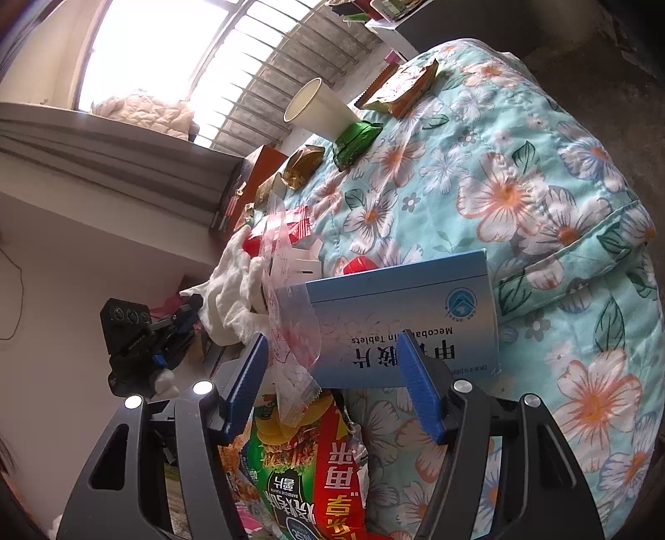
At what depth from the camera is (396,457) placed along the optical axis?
15.6 centimetres

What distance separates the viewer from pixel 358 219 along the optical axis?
250mm

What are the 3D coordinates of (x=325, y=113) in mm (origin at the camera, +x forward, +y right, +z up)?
(268, -4, 196)

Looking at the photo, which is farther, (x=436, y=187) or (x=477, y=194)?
(x=436, y=187)

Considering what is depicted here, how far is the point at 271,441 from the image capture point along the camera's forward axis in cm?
22.4

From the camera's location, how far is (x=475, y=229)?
0.481ft

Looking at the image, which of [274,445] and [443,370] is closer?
[443,370]

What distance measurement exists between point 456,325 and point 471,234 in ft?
0.217

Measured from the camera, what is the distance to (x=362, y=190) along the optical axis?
257 mm

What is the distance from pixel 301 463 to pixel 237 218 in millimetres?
976

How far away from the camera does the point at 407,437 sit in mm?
156

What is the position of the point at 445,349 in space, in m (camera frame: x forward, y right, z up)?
(0.123, 0.062, -0.041)

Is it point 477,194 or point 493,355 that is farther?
point 477,194

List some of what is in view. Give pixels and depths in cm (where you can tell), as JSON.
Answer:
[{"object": "clear plastic bag", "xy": [291, 328]}, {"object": "green chip bag", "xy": [274, 470], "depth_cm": 18.9}, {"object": "blue medicine box", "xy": [416, 320], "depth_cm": 13.0}]

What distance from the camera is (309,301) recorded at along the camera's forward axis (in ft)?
0.504

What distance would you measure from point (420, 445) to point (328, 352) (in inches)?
3.95

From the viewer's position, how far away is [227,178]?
138.7cm

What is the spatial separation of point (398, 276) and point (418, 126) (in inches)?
6.57
